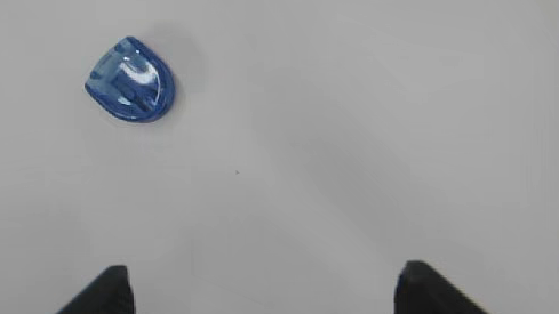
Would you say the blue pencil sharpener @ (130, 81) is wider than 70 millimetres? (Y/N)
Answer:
N
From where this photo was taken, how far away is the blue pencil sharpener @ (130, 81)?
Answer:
27.7 centimetres
